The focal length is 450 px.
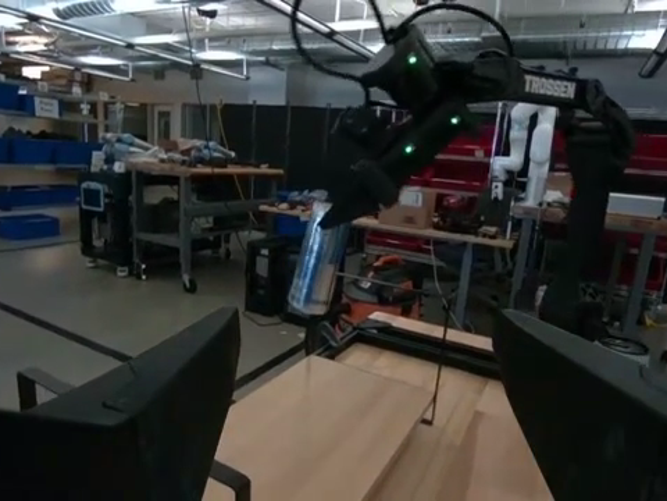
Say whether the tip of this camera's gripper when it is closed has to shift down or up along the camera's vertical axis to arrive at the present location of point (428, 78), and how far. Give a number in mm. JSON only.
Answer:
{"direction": "up", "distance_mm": 202}

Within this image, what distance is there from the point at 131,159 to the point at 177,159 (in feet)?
1.16

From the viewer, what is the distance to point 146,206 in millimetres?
3754

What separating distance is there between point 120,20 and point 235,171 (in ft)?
8.86

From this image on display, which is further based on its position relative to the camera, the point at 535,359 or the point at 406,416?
the point at 406,416

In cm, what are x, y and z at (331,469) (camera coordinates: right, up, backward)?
(-0.2, -21.5, -43.8)

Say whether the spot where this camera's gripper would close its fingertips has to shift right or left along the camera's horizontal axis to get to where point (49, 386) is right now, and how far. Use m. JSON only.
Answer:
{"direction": "left", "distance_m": 0.200}

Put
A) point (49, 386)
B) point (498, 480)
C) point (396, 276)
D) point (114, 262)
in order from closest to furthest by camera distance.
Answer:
point (49, 386), point (498, 480), point (396, 276), point (114, 262)

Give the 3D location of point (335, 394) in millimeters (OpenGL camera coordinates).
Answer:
(3, -185, -577)

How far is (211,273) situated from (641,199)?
3.33 meters

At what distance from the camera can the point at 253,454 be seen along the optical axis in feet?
1.48

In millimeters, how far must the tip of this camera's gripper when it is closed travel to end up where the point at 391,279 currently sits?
2875

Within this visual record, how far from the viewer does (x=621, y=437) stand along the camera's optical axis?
0.233ft

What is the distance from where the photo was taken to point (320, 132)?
458.1 centimetres

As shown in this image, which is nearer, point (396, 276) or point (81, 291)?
point (396, 276)

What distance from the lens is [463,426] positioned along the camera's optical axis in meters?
0.61

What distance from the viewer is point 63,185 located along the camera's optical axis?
205.92 inches

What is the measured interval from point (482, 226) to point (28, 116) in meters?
4.83

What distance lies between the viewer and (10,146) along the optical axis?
462.1cm

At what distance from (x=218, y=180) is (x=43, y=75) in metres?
3.02

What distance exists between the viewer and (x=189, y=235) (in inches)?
143.49

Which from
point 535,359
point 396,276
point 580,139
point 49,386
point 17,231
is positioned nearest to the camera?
point 535,359

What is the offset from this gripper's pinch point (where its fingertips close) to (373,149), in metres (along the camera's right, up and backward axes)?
(0.034, 0.135, -0.403)

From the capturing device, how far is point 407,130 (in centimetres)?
50.6

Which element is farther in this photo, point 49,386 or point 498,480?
point 498,480

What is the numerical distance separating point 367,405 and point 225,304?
3020 millimetres

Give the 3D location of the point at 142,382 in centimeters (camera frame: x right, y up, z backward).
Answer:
(-2.8, -1.9, -6.5)
